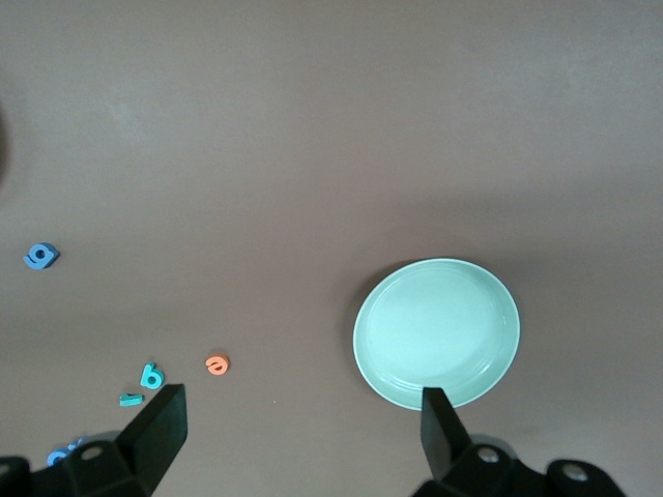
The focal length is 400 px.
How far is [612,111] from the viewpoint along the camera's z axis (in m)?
0.436

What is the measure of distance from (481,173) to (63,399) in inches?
23.09

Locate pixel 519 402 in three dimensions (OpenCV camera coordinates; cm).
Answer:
(24.5, 20.1, 52.6)

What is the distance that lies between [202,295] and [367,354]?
0.210 meters

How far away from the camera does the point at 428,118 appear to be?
0.433m

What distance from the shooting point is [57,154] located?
1.421ft

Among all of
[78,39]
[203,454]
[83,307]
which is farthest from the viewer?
[203,454]

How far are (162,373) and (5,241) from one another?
0.771 feet

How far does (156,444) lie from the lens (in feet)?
0.409

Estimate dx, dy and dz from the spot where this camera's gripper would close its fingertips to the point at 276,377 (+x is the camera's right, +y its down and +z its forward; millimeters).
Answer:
(-63, 102, 345)

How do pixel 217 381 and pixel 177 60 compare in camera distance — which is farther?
pixel 217 381

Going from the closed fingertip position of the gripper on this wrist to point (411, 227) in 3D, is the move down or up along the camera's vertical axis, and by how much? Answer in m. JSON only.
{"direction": "up", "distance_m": 0.086}

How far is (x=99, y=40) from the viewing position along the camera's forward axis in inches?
15.99

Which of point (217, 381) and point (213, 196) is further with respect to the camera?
point (217, 381)

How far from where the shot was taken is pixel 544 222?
1.527ft

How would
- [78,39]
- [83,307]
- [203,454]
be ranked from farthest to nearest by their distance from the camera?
[203,454], [83,307], [78,39]

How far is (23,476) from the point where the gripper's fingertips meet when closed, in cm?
9.2

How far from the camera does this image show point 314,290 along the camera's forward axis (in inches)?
18.89

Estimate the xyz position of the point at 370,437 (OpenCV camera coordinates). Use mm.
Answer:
(49, 251, 535)

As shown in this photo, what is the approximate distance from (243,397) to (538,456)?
41.1 cm

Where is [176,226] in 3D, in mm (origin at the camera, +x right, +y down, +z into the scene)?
(-180, -27, 456)

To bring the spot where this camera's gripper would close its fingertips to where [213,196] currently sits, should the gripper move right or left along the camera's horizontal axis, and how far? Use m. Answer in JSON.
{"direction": "left", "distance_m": 0.124}

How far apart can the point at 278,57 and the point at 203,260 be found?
0.781ft

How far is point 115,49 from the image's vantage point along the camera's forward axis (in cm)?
40.8

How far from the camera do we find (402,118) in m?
0.432

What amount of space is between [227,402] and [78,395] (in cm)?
19.0

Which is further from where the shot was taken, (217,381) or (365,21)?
(217,381)
